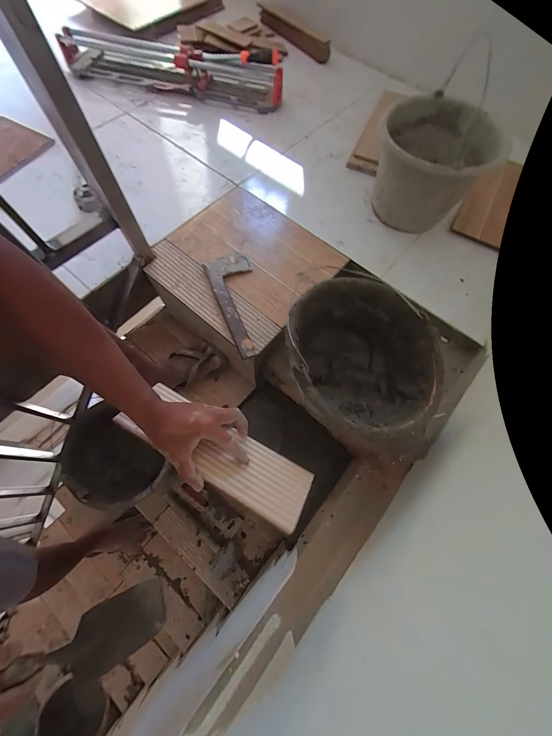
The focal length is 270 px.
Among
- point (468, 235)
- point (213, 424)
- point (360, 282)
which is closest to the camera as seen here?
point (213, 424)

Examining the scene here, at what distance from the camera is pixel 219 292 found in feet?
2.089

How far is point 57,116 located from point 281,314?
481mm

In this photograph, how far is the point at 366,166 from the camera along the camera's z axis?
840 mm

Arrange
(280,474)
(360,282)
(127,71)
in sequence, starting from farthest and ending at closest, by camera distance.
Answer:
(127,71)
(360,282)
(280,474)

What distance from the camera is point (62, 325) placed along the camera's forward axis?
286 millimetres

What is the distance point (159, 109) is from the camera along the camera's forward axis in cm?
101.8

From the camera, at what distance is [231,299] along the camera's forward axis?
25.59 inches

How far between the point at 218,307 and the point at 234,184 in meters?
0.441

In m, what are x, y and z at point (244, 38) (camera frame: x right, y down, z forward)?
(-0.129, -1.331, 1.105)

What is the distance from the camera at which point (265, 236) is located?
742mm

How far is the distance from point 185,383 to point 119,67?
4.129 ft

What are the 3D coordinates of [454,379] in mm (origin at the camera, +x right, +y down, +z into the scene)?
(435, 28, 664)

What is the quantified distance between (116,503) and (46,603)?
132.5cm

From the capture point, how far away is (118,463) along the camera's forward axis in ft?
2.582

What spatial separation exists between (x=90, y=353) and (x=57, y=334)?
1.41 inches

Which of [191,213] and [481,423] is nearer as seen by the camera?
[481,423]

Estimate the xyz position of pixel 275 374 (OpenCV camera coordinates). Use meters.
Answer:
(-0.002, 0.015, 0.685)

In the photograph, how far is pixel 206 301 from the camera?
2.143 ft

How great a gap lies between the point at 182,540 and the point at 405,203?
1139mm

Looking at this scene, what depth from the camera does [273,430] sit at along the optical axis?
788 mm

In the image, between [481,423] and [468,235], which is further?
[468,235]

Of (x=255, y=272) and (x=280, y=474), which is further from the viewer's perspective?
(x=255, y=272)
